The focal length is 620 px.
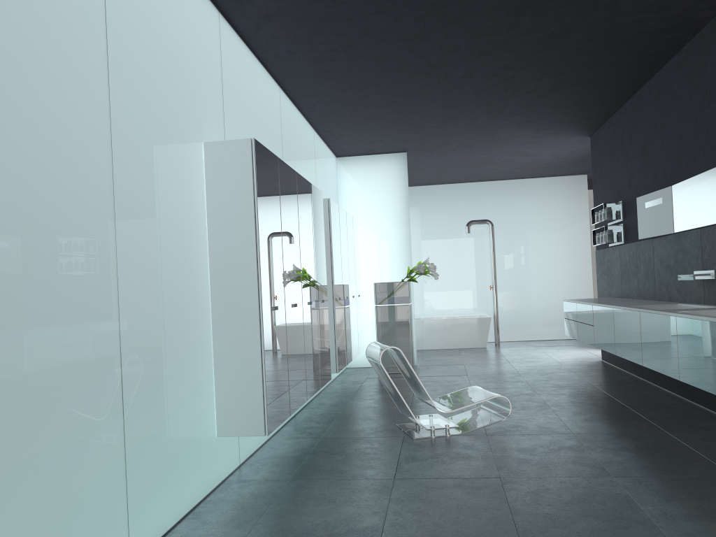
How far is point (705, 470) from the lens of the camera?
174 inches

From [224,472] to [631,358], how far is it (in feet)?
13.9

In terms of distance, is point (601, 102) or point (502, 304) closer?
point (601, 102)

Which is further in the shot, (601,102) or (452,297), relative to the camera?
(452,297)

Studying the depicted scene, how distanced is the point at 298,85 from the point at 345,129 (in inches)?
84.3

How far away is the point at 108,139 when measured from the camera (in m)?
3.30

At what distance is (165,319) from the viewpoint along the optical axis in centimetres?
387

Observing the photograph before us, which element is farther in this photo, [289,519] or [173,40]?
[173,40]

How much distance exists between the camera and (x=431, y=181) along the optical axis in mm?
14246

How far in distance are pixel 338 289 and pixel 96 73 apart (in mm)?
5156

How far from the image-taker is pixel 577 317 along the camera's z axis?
28.8ft

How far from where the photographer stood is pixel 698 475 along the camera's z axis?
14.2 feet

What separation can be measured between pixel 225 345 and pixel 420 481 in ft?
5.73

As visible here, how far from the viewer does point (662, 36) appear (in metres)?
6.19

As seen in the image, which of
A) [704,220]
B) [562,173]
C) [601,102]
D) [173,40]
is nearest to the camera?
[173,40]

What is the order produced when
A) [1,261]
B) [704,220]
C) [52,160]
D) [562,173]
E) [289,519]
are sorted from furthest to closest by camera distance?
1. [562,173]
2. [704,220]
3. [289,519]
4. [52,160]
5. [1,261]

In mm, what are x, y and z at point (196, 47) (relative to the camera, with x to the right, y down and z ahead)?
(-1205, -1747, 4613)

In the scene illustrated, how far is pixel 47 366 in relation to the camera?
2.69 meters

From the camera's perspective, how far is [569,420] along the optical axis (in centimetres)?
617

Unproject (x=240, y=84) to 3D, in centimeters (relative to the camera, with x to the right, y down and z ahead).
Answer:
(-107, -180, 565)

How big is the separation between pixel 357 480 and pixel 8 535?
2.62m

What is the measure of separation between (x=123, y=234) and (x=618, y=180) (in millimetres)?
7703

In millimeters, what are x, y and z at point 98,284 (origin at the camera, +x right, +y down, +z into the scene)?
(-1309, 15, 3124)
